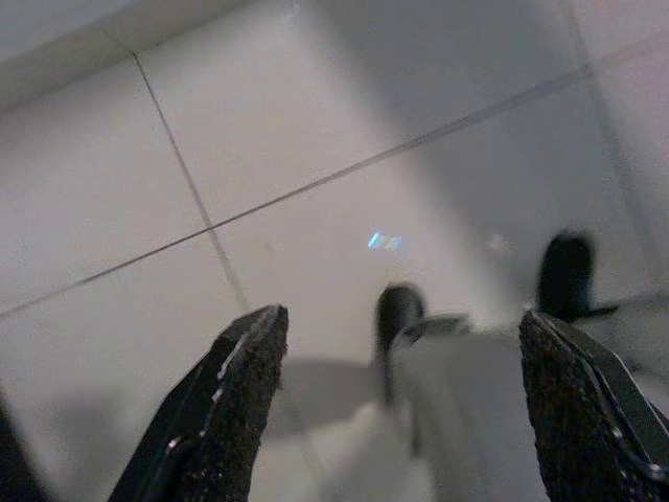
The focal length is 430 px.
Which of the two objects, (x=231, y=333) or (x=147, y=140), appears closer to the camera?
(x=231, y=333)

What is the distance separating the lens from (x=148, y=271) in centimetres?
62.8

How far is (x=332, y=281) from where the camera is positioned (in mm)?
620

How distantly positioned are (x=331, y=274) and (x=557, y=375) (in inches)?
21.02

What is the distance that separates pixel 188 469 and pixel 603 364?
7.8 cm

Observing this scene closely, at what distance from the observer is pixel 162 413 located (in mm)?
72

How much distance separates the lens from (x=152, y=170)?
0.62m

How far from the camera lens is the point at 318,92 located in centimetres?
61.2

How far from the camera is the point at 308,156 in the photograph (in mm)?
616

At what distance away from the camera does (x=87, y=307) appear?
63.4 centimetres

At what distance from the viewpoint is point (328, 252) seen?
0.62 meters

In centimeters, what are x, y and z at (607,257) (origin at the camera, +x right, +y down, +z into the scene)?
(39.0, 1.1, 61.2)

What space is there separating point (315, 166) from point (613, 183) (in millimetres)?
434

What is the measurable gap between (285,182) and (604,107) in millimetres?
477

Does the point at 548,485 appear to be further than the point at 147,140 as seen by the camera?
No

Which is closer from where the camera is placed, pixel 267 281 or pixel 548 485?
pixel 548 485

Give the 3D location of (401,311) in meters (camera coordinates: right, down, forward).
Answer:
(0.092, 0.088, 0.615)

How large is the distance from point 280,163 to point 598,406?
576 mm

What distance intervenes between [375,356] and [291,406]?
0.15m

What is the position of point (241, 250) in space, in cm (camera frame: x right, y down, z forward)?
(-14.0, 0.0, 62.2)

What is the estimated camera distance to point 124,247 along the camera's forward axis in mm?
628
